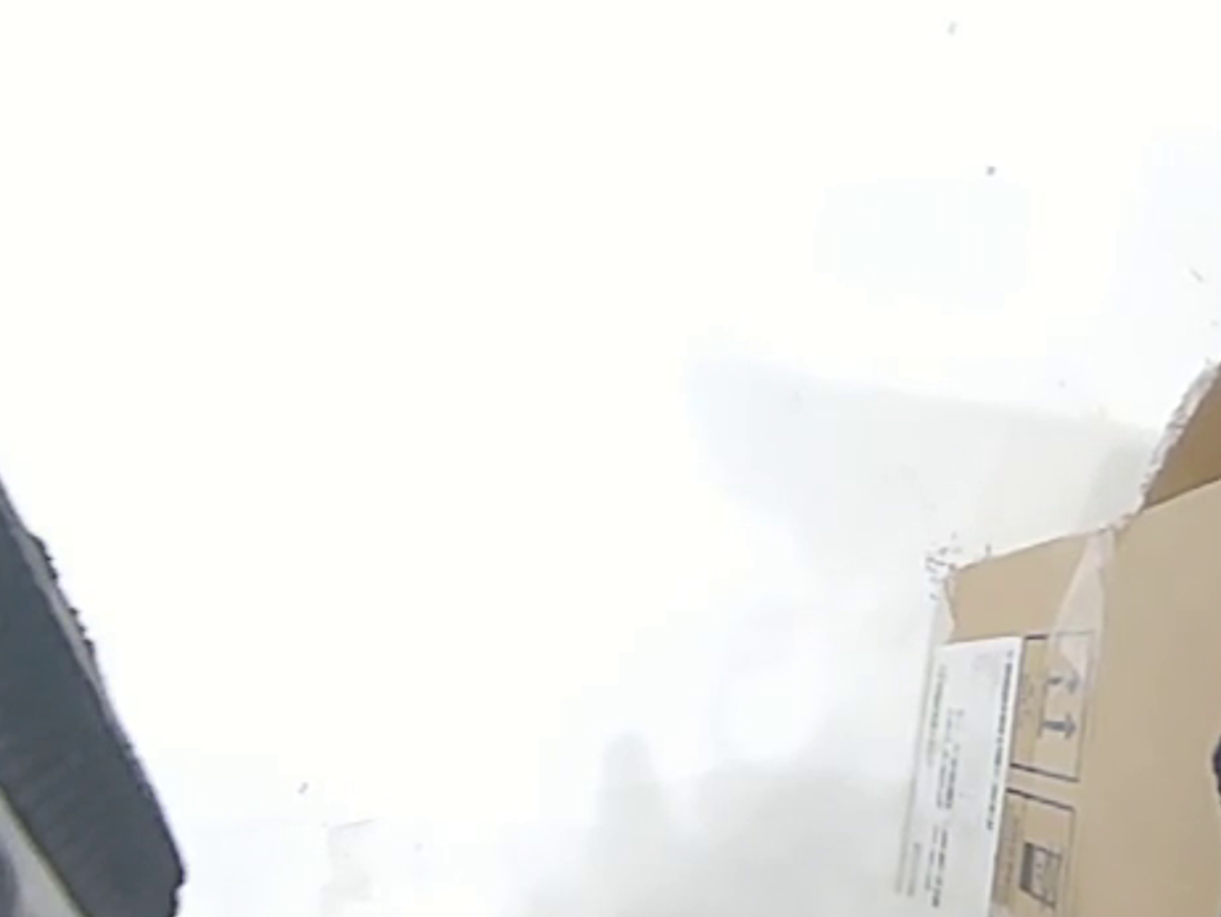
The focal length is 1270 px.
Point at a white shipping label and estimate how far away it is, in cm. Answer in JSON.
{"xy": [950, 857], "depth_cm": 37.8}
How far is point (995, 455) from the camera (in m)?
0.43
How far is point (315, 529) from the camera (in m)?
0.41
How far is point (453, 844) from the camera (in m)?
0.41
